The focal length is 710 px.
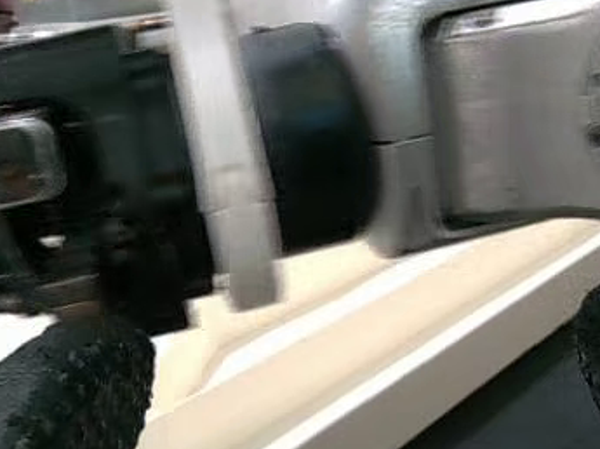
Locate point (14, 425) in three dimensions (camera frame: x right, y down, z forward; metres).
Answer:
(-0.027, 0.019, 0.067)

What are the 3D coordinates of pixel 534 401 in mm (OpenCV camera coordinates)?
(102, 76, 300)

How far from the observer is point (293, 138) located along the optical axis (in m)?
0.128

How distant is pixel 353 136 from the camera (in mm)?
132

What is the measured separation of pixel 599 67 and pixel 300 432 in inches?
6.66

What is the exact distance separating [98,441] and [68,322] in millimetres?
19

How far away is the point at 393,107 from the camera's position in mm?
131

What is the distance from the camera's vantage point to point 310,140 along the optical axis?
0.129 metres

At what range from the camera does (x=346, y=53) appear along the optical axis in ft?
0.438

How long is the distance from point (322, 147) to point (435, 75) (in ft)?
0.080

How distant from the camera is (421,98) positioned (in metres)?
0.131

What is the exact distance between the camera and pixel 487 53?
12.7 cm

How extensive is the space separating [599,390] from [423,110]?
60 mm

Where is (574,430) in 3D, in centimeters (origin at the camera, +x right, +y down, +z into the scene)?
(11.2, 8.4, 28.2)

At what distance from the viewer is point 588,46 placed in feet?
0.401

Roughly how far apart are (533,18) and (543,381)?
224mm

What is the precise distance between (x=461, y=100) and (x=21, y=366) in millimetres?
88

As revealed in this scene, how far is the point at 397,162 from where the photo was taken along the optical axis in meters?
0.133
